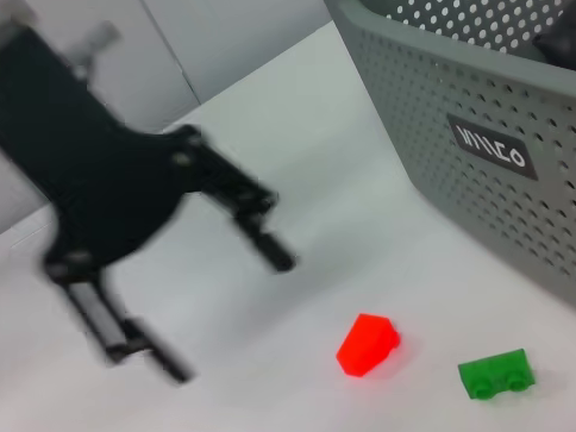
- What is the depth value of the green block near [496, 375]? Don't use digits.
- three hundred forty-two millimetres
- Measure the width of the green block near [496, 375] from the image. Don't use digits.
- seventeen millimetres
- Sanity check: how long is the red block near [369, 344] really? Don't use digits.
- thirty-seven millimetres
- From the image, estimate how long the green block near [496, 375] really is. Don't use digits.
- thirty-one millimetres
